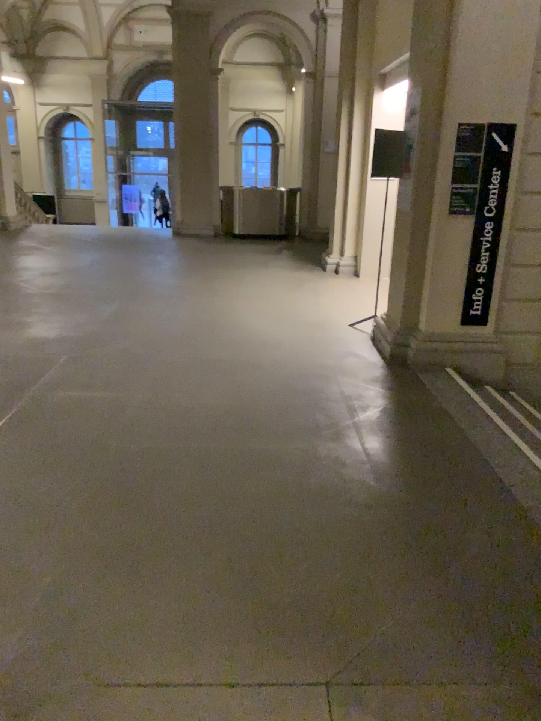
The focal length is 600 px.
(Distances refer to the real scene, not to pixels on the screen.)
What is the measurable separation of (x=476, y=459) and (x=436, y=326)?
5.58ft

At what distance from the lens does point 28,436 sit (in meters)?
3.40

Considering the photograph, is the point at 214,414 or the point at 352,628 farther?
the point at 214,414

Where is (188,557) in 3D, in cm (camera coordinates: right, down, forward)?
(-33, 83, 243)

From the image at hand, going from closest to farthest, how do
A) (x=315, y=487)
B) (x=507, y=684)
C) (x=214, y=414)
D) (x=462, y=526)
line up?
(x=507, y=684) < (x=462, y=526) < (x=315, y=487) < (x=214, y=414)

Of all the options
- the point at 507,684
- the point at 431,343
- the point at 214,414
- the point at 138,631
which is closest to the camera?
the point at 507,684

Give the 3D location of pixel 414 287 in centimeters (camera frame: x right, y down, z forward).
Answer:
(117, -53, 484)

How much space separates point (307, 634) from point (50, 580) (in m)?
0.99

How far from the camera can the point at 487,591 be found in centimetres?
228

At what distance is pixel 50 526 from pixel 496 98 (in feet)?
13.1

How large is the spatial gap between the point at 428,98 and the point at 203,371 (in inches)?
103

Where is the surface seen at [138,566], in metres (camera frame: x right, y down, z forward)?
(-0.52, 0.84, 2.37)

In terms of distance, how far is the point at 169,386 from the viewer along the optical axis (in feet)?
13.9

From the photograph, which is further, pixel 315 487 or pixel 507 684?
pixel 315 487

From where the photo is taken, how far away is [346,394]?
417 centimetres

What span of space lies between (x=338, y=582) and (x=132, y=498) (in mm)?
1068

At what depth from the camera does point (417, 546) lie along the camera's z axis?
253 centimetres

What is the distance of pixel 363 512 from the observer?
9.09 feet

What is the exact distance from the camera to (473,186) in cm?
445

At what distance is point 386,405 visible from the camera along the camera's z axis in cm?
399

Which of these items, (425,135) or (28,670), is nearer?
(28,670)

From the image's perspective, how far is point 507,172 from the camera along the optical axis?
443cm

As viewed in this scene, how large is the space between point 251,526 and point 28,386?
2.24 meters
